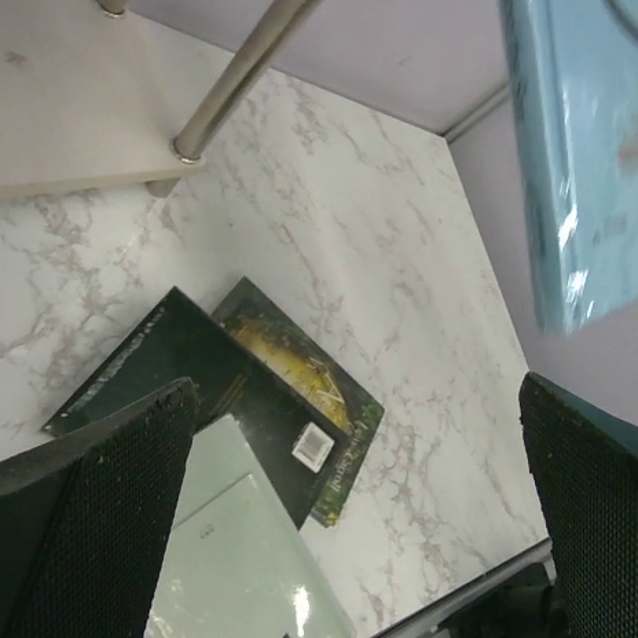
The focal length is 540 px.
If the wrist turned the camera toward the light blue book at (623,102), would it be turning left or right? Right
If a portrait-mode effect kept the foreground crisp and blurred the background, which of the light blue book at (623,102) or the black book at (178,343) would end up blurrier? The black book
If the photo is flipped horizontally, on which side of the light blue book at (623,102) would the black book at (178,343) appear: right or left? Right
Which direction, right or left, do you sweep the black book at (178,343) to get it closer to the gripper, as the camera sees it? Right
